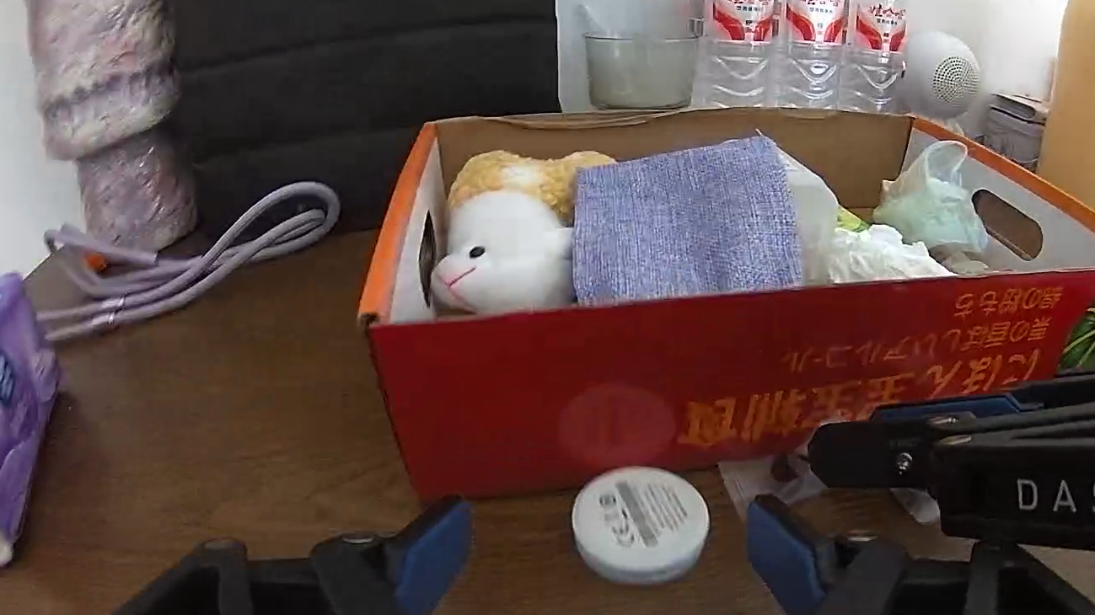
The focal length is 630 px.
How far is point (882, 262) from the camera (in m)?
0.266
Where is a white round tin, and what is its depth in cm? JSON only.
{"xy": [640, 525], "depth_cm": 18.0}
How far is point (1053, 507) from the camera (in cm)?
8.9
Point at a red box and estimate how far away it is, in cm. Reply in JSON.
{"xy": [747, 394], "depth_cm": 19.1}
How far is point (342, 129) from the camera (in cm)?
36.0
